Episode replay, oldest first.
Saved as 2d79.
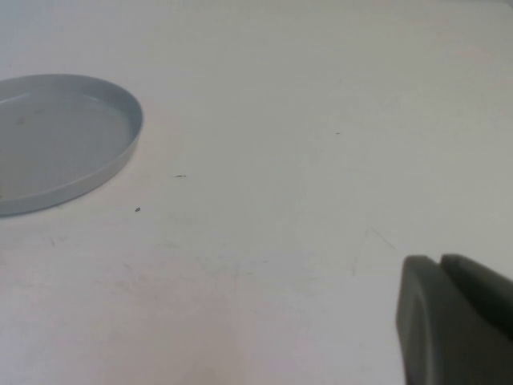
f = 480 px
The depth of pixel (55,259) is 28.3 cm.
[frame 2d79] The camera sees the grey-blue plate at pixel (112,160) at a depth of 33.3 cm.
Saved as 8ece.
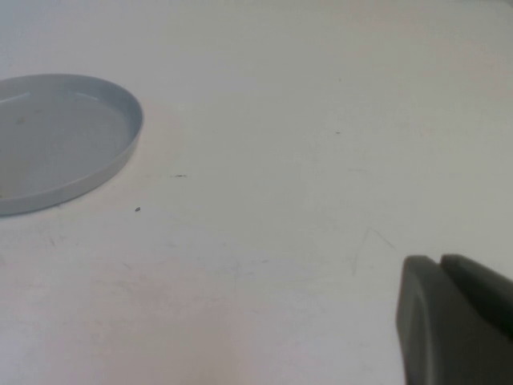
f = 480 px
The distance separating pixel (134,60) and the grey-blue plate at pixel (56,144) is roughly 15.5 cm.
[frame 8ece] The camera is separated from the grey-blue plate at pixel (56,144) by 36.4 cm.
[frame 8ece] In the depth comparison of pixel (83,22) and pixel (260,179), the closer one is pixel (260,179).
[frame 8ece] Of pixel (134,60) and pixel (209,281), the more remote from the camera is pixel (134,60).
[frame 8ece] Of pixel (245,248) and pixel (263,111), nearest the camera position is pixel (245,248).
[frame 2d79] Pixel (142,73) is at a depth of 46.3 cm.
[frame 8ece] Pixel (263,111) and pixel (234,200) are 11.9 cm apart.
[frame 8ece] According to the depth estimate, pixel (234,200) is 32.8 cm from the camera.
